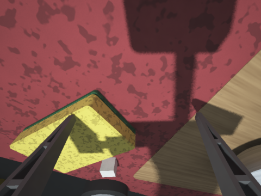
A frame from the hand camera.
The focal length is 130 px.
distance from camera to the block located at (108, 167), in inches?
7.9 in
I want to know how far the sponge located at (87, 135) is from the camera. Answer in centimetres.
13.7 cm
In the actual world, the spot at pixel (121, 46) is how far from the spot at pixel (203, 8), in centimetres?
6.3 cm
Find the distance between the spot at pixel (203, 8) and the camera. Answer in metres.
0.086 m
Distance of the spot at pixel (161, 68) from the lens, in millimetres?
115 mm
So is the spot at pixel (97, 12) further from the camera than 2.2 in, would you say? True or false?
true
